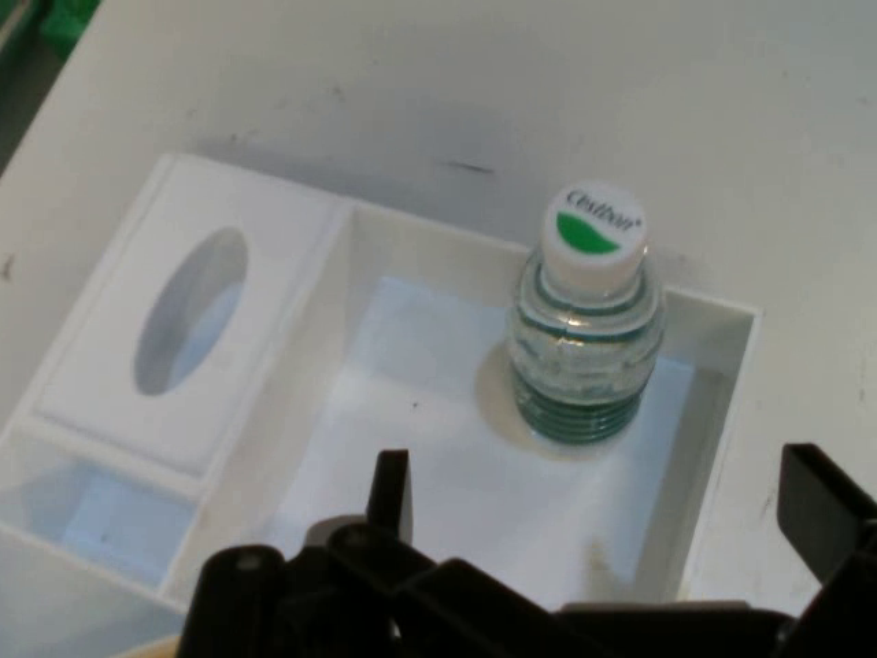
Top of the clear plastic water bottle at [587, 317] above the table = 191 millimeters
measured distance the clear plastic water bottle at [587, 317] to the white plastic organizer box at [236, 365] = 173 millimeters
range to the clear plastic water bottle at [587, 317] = 285 millimeters
